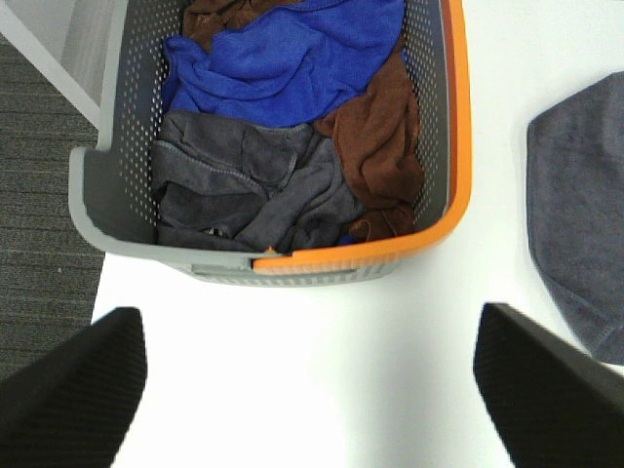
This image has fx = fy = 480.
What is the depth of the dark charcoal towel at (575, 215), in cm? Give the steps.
Actual size ≈ 24.7 cm
Endpoints: (575, 95), (575, 333)
Size in the image = 333 - 95 = 238 px
Depth = focal length * actual size / size in the image = 480 * 24.7 / 238 = 49.8 cm
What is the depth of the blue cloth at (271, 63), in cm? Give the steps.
Actual size ≈ 21.1 cm
Endpoints: (170, 63), (383, 63)
Size in the image = 383 - 170 = 213 px
Depth = focal length * actual size / size in the image = 480 * 21.1 / 213 = 47.5 cm
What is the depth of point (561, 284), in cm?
47.1
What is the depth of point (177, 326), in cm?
47.8
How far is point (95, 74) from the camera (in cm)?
49.6
